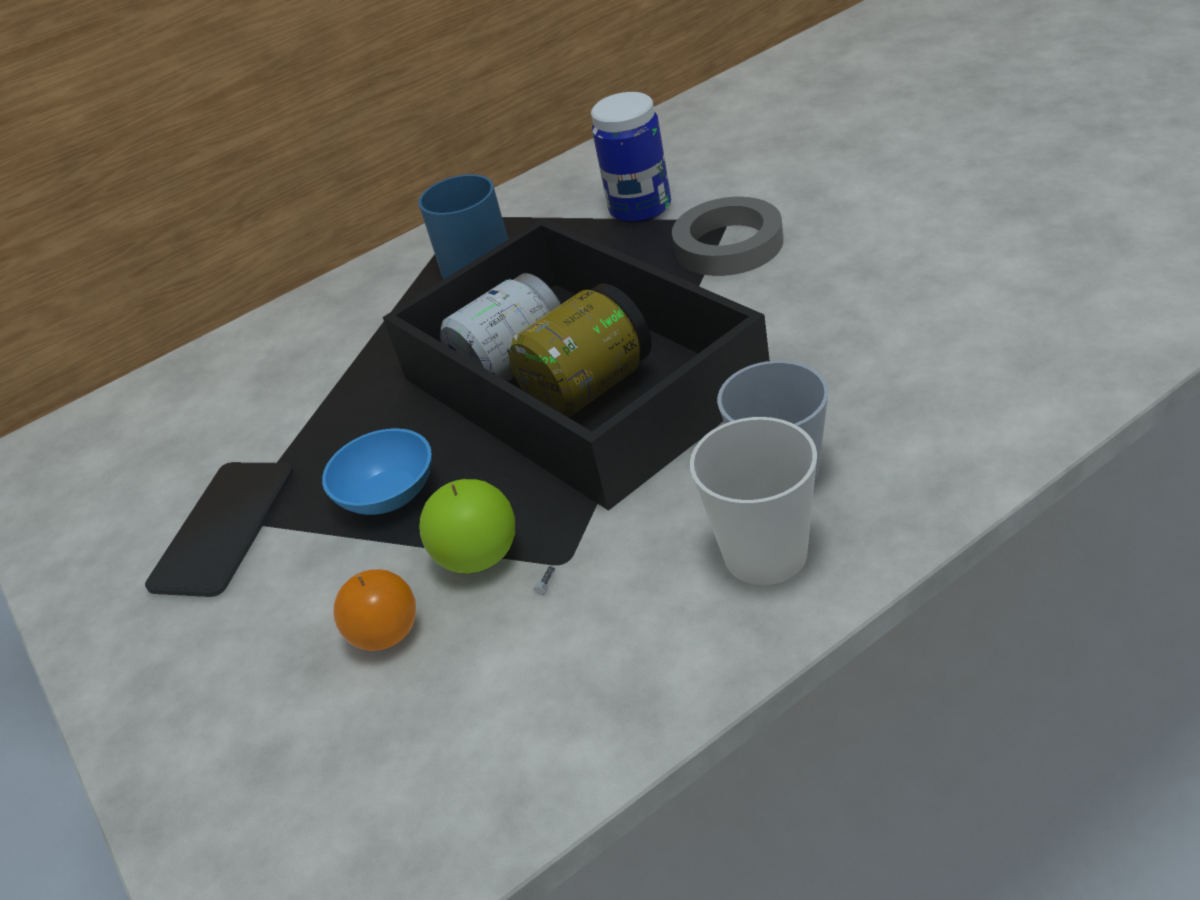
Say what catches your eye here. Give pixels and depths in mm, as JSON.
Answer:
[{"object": "phone", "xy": [219, 530], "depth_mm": 1007}, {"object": "mug", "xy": [464, 226], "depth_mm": 1194}]

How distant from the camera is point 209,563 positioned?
977 mm

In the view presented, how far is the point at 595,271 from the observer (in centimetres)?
113.4

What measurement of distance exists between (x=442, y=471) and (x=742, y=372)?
28.5 cm

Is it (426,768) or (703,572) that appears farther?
(703,572)

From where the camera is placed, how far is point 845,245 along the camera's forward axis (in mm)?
1173

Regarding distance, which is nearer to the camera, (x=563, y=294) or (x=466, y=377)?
(x=466, y=377)

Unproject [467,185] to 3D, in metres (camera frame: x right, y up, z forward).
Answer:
(-0.142, 0.284, 1.248)

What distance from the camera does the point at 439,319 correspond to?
3.693 feet

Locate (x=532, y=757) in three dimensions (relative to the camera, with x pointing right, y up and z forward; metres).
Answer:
(-0.046, -0.208, 0.784)

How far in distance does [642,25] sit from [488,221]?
0.604 metres

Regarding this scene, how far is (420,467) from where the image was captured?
1016mm

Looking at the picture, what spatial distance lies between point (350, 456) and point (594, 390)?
22.4 cm

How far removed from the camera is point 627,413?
3.008ft

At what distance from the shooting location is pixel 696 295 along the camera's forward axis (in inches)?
40.38

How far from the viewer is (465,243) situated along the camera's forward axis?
3.959ft

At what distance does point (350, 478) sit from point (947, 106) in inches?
32.33

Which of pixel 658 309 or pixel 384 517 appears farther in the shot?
pixel 658 309
